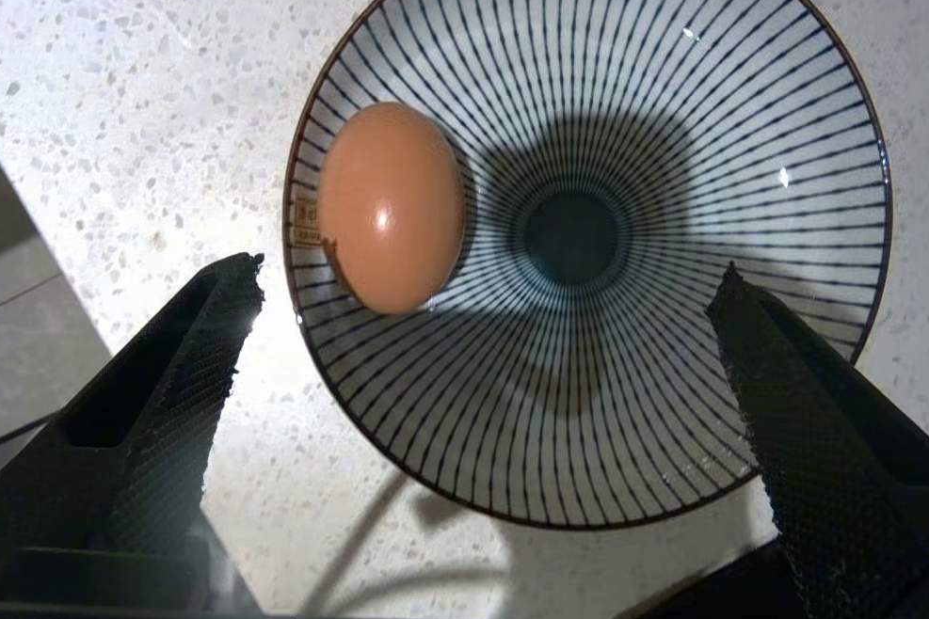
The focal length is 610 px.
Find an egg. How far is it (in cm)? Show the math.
Position in the image: (392, 206)
Endpoints: (390, 102), (390, 315)
Size in the image = 315 − 102 = 213 px
Real size ≈ 5.4 cm
Distance = focal length × real size ÷ size in the image = 610 × 5.4 ÷ 213 = 15.5 cm
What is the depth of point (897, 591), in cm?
6.8
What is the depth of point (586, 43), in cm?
19.8
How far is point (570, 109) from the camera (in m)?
0.20
